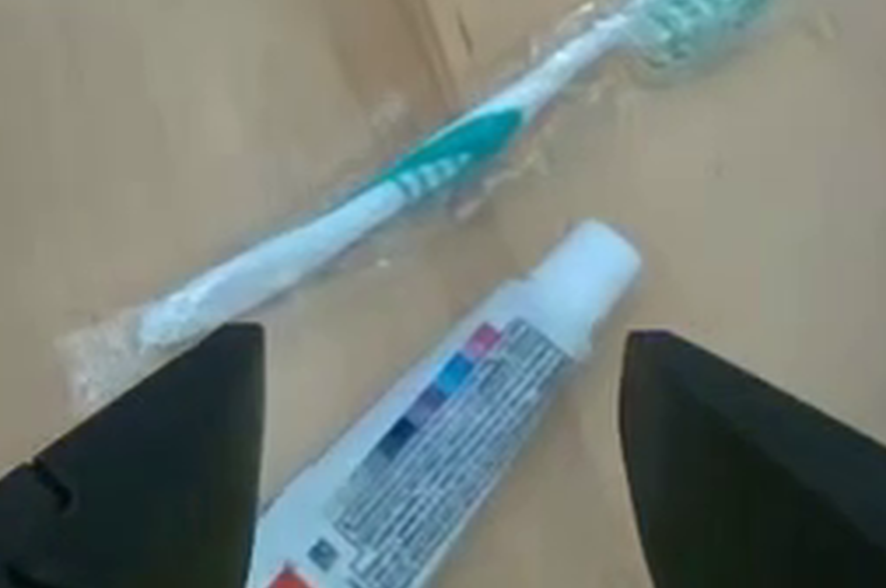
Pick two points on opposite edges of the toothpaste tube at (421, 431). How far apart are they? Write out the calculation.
Physical size ≈ 2.7 cm
Endpoints: (378, 402), (500, 484)
Size in pixels = √((500 − 378)² + (484 − 402)²) = 147 px
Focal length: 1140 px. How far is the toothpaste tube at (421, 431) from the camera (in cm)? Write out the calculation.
Depth = focal length × physical size / size in pixels = 1140 × 2.7 / 147 = 20.9 cm
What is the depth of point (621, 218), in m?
0.25
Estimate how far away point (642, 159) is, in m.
0.25
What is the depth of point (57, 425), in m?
0.23
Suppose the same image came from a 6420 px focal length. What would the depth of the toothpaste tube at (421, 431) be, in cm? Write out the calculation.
Depth = focal length × physical size / size in pixels = 6420 × 2.7 / 147 = 117.9 cm
